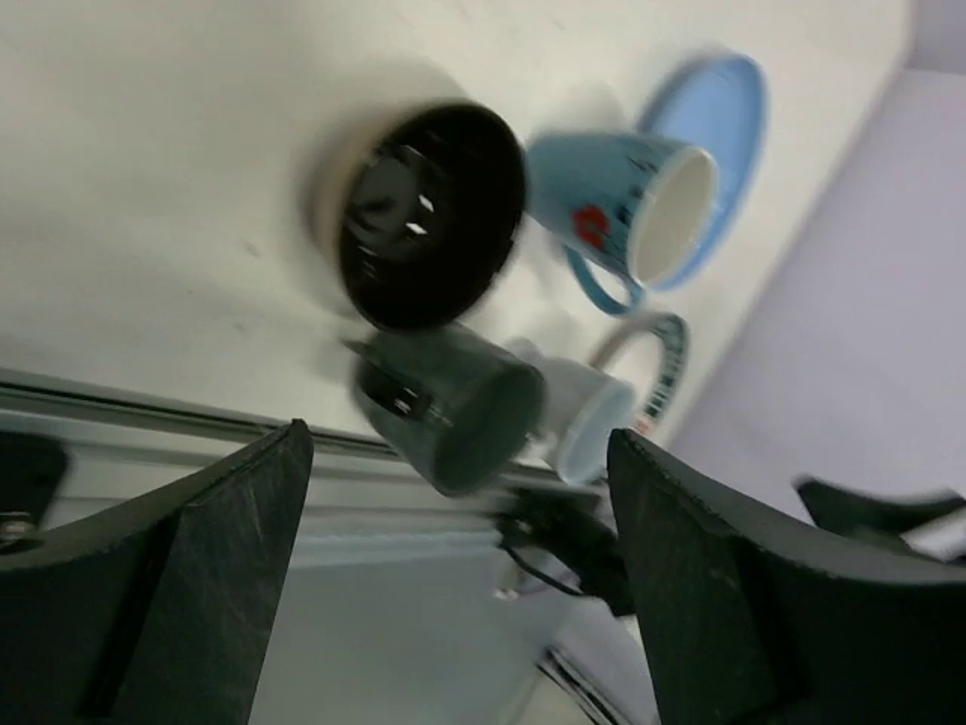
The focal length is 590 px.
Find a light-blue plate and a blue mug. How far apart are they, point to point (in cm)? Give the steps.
Light-blue plate: pixel (713, 106), depth: about 51.0 cm
Blue mug: pixel (625, 197), depth: about 30.8 cm
Offset across the image: about 18.7 cm
Depth offset = 51.0 - 30.8 = 20.2 cm
Total distance = sqrt(offset across the image^2 + depth offset^2) = sqrt(18.7^2 + 20.2^2) = 27.5 cm
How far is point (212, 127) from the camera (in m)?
0.242
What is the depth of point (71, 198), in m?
0.219
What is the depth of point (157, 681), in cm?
8.0
